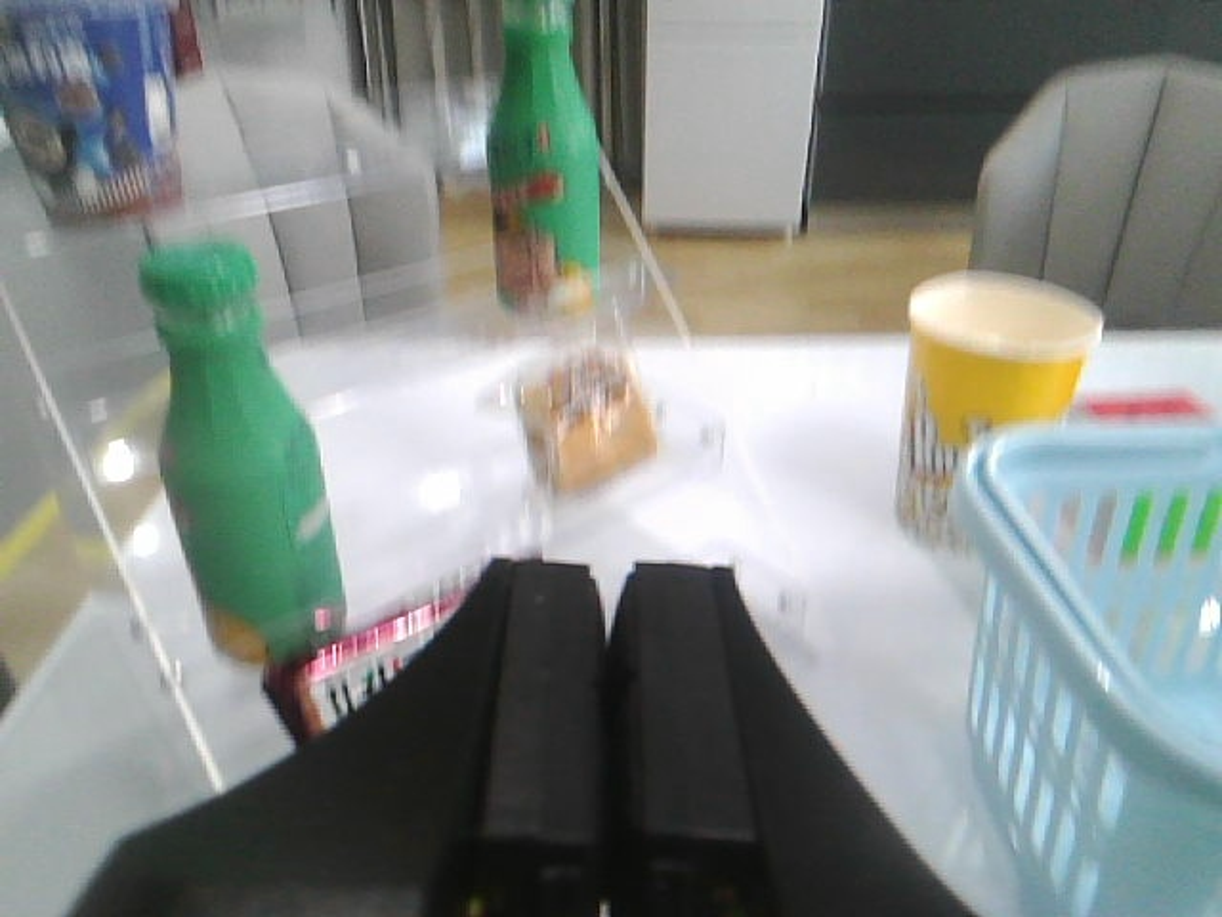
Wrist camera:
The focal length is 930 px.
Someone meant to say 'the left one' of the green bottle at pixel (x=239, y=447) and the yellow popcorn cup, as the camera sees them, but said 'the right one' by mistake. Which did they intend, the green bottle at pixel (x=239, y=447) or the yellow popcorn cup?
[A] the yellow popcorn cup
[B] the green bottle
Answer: B
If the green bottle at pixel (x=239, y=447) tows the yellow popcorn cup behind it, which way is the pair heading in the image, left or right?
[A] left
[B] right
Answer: A
